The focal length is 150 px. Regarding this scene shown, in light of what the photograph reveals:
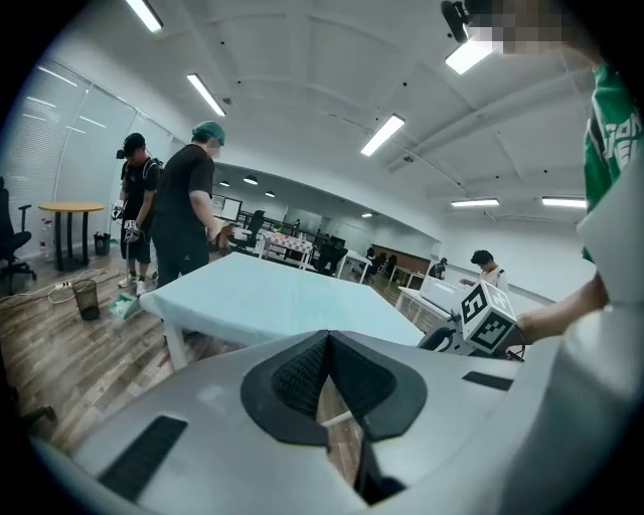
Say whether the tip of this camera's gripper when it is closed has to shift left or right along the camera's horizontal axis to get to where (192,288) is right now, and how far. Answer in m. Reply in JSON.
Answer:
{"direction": "left", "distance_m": 0.507}

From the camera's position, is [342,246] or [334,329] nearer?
[334,329]

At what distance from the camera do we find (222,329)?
0.39 meters

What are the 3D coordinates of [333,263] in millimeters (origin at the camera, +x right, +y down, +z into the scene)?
(171, 103, 2903)

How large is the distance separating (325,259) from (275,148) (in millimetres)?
2964

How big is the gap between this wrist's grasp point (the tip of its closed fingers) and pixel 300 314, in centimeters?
51.2

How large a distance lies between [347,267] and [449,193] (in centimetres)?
423.0

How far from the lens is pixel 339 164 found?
3437mm

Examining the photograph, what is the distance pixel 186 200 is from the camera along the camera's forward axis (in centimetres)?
66.7

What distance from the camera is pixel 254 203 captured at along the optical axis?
180.28 inches

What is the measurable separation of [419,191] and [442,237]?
179.7 centimetres

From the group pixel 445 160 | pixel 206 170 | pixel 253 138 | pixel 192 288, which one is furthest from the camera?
pixel 253 138

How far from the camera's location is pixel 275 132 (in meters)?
3.01

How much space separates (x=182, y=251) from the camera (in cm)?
74.2

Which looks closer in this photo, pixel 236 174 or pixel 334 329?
pixel 334 329

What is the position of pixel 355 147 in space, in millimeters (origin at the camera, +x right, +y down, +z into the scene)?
(792, -2829, 3351)

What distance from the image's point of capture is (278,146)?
312.7 cm

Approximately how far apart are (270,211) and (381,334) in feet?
16.22

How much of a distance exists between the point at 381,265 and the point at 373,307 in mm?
4697

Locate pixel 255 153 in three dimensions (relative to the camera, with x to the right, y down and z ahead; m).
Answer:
(-1.698, -2.553, 3.095)

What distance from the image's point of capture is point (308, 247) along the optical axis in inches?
113.67

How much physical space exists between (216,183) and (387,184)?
5.39 metres

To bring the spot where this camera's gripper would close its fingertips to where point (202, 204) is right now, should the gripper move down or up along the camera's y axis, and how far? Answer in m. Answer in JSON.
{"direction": "up", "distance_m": 0.343}

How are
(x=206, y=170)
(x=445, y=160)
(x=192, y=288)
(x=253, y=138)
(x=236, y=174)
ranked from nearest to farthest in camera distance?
(x=192, y=288), (x=206, y=170), (x=445, y=160), (x=253, y=138), (x=236, y=174)

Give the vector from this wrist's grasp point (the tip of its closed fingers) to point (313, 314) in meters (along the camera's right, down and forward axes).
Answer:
(-0.055, 0.183, 0.500)

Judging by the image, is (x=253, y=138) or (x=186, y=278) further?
(x=253, y=138)

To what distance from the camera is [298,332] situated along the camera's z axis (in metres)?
0.47
